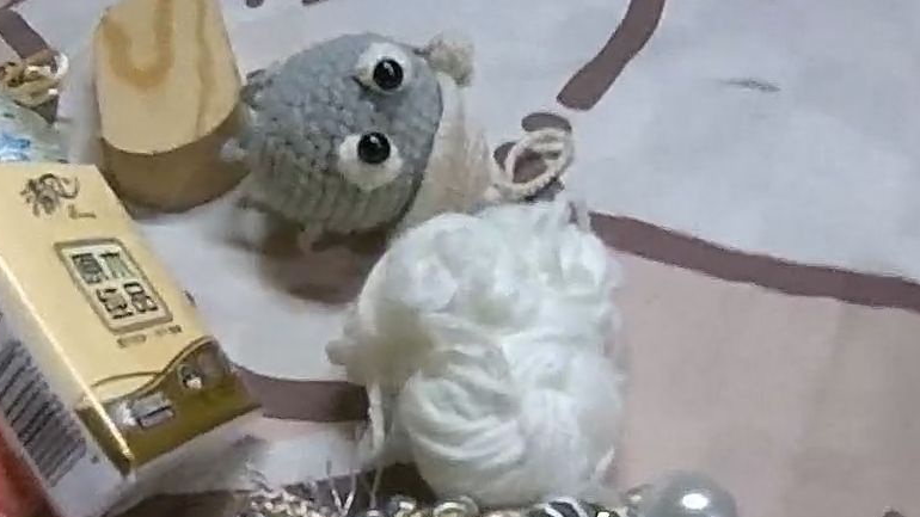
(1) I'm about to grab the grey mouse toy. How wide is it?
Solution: 56 millimetres
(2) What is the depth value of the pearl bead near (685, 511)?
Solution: 132 millimetres
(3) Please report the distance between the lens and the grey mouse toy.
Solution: 194 millimetres
